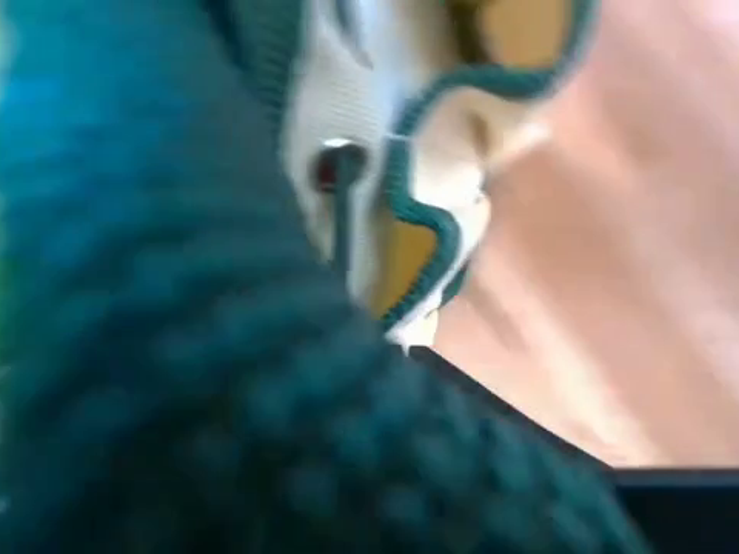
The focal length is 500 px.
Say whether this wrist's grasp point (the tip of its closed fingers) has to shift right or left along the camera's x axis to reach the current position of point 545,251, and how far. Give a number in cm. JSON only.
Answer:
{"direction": "right", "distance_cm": 5.1}

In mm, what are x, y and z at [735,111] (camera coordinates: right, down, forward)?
(101, -46, 138)

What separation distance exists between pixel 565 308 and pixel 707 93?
7.6 centimetres

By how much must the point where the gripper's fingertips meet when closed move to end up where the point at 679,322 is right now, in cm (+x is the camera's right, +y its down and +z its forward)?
(8.9, -0.4, 4.8)

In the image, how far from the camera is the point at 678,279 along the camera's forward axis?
0.154 metres

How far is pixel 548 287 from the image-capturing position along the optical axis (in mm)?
173

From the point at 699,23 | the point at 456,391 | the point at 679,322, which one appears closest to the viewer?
the point at 456,391

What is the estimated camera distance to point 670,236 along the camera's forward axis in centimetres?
15.2

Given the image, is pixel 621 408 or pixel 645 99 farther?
pixel 621 408

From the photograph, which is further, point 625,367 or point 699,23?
point 625,367

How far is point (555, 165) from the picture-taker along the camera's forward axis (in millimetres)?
162

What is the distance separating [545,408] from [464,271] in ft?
0.193

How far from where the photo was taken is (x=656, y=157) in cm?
14.9

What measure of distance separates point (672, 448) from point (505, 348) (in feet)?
0.206

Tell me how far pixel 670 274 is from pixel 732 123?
0.150 feet

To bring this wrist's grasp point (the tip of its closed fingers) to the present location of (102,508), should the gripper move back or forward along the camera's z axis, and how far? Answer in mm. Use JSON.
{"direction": "back", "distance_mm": 74}

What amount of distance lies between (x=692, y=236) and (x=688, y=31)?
0.190ft

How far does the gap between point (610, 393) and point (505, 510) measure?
0.138 m

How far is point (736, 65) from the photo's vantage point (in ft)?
0.444

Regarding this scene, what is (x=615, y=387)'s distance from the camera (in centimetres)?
17.1

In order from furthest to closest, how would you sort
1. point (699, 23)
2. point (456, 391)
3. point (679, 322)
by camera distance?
1. point (679, 322)
2. point (699, 23)
3. point (456, 391)

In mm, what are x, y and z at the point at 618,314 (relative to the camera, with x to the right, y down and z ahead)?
(82, 12, 165)

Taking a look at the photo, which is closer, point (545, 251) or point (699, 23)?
point (699, 23)

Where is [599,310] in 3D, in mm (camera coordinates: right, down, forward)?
(77, 11, 167)

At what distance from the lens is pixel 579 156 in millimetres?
158

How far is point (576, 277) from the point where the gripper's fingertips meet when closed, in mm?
86

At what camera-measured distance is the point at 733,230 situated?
14.5 cm
